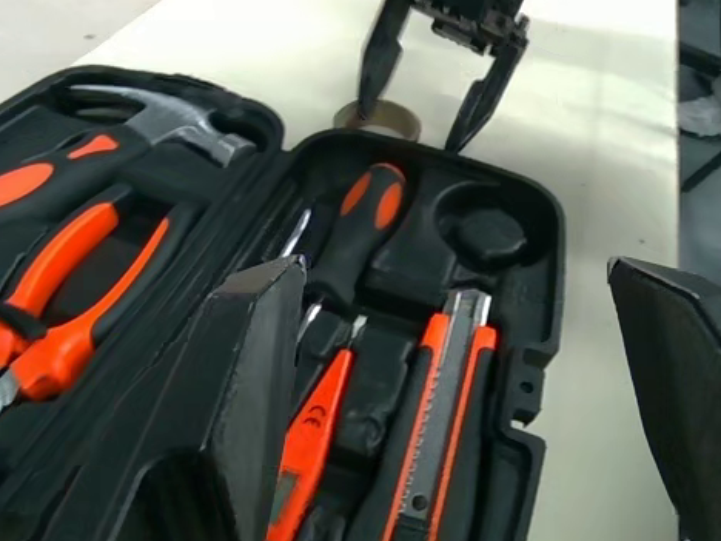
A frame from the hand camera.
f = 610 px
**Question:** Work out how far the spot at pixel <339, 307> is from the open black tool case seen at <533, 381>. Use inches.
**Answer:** 3.2 inches

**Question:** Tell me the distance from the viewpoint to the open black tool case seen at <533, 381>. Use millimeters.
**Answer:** 224 millimeters

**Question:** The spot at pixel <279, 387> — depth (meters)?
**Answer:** 0.086 meters

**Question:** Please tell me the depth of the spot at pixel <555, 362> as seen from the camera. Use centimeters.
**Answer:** 25.1 centimeters

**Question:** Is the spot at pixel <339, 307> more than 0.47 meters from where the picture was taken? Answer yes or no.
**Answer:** no

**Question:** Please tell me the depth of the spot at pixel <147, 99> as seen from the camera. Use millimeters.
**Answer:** 324 millimeters

